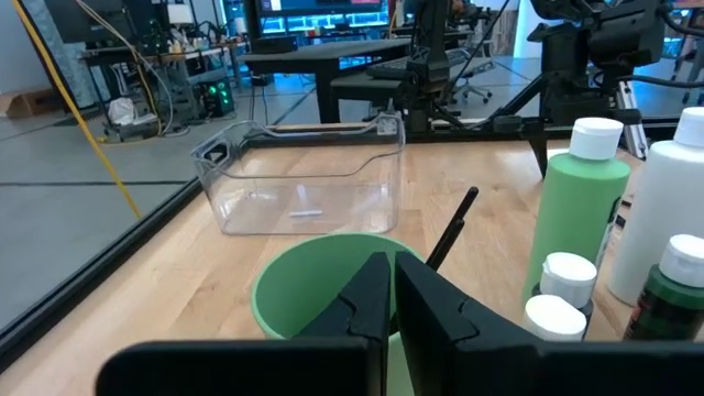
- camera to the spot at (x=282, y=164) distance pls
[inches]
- 25.8 in or so.
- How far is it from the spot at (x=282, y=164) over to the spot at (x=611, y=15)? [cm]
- I get 52.3 cm.
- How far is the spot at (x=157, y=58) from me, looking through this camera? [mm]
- 3735 mm from the camera.
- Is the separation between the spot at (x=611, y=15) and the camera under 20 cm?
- no
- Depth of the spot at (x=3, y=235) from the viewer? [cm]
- I'd say 211.6 cm.
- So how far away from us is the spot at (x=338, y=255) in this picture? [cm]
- Estimated at 21.3 cm.
